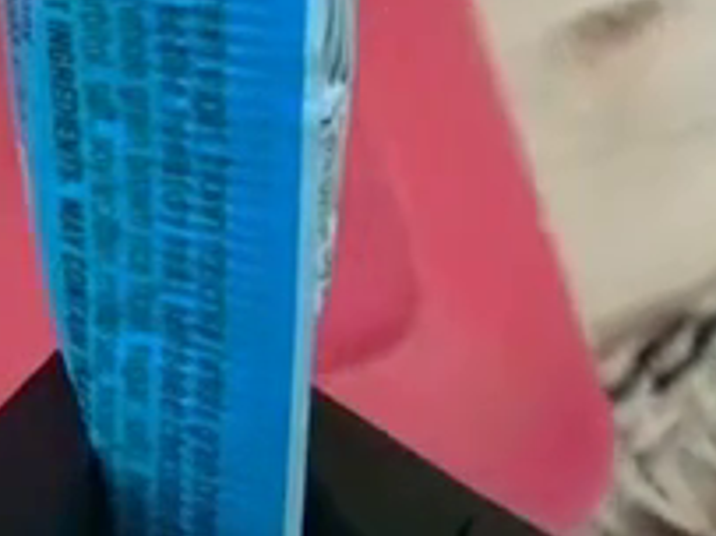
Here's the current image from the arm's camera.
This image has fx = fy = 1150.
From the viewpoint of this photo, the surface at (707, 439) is 11in away.
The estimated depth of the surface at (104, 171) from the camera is 3in.
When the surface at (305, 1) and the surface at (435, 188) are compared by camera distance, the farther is the surface at (435, 188).
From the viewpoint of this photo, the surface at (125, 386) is 3in away.
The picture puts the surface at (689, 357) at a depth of 11in.
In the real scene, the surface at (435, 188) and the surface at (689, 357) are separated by 3in, point to point.
